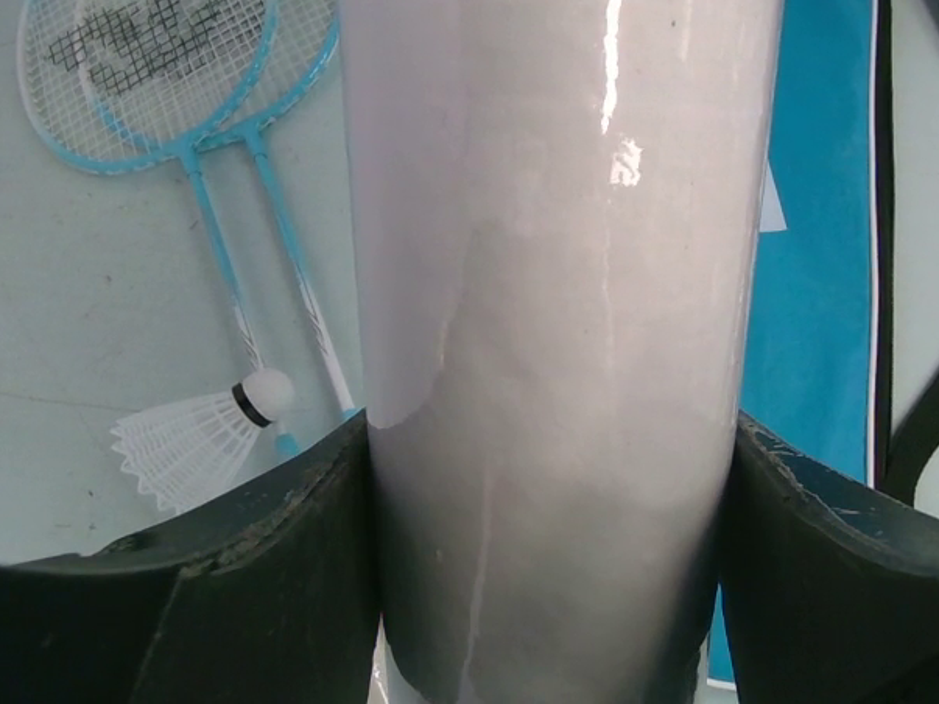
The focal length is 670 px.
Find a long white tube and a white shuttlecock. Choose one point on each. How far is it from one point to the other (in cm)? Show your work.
Long white tube: at (559, 80), depth ≈ 7.8 cm
White shuttlecock: at (184, 443), depth ≈ 32.1 cm
Offset in the image plane ≈ 20.0 cm
Depth offset = 32.1 − 7.8 = 24.3 cm
Straight-line distance = √(offset in the image plane² + depth offset²) = √(20.0² + 24.3²) = 31.5 cm
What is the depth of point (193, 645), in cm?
6.1
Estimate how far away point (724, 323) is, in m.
0.10
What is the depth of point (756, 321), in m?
0.34
